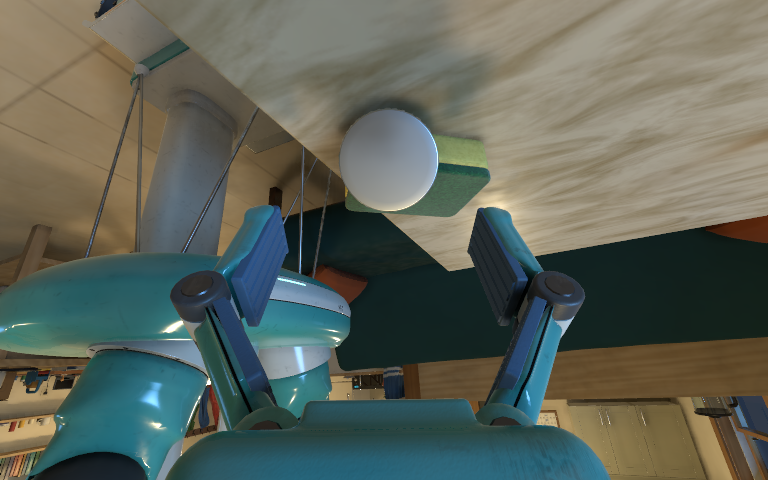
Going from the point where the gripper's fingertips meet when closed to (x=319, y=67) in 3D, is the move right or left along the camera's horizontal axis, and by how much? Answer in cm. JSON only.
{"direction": "left", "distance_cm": 3.2}

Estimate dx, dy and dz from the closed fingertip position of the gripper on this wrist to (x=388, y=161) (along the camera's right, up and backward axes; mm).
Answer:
(5, 46, -54)

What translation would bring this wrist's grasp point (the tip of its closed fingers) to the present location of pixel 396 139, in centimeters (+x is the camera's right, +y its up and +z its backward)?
(0.9, 5.8, -4.9)

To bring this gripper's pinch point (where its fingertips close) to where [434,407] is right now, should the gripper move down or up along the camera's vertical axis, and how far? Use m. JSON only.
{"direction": "down", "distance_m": 0.033}

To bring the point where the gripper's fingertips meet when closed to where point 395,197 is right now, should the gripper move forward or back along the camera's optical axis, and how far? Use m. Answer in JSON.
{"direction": "forward", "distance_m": 0.060}

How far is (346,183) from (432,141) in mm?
58

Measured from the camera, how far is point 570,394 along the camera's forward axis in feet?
5.68

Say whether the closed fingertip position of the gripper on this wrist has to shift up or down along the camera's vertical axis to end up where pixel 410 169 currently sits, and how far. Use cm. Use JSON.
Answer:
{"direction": "up", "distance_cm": 4.1}

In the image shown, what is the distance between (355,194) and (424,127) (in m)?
0.06

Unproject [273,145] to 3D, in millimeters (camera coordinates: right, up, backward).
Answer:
(-385, 329, -1095)

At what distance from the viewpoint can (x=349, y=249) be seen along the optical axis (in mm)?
1129

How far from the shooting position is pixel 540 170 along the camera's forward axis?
0.883ft

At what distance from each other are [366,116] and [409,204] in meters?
0.06

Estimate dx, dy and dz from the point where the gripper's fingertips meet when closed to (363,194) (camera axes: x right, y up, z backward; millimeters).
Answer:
(-11, 27, -61)

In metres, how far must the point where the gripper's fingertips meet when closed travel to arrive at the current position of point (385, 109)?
0.09

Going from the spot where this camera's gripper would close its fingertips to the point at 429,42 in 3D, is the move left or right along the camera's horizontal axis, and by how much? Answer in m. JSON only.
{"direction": "right", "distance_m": 0.024}

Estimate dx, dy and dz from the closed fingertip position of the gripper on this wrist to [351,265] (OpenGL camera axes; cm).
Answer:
(-13.7, -11.0, -120.3)

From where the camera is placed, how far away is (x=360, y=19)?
0.14m

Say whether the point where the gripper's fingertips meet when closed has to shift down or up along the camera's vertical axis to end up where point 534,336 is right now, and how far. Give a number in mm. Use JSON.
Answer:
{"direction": "down", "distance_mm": 27}

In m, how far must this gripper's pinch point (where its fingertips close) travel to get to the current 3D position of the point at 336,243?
0.99
